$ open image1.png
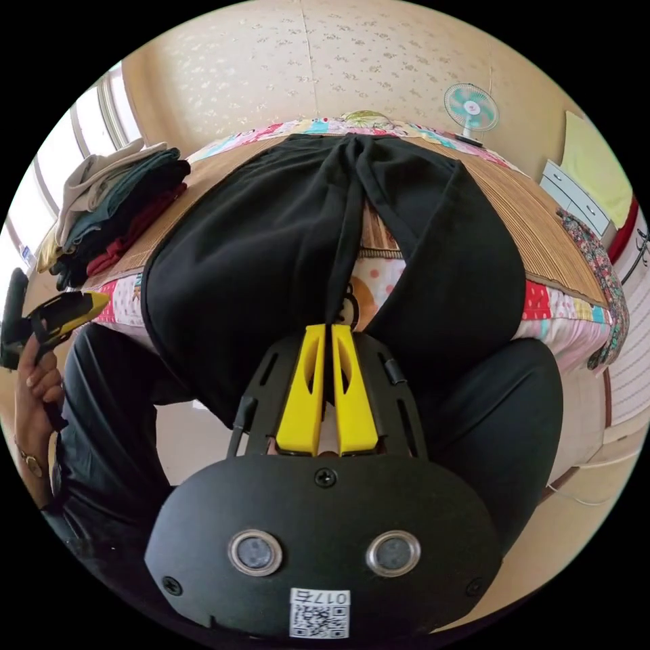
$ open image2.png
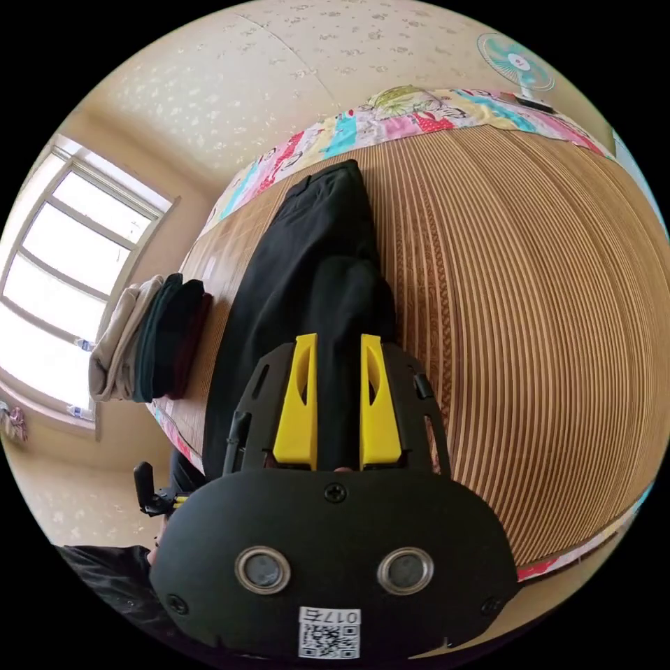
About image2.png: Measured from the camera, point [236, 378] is thirty centimetres away.
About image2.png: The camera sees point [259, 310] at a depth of thirty-three centimetres.
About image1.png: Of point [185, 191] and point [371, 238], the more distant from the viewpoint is point [185, 191].
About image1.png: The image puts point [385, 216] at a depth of nineteen centimetres.
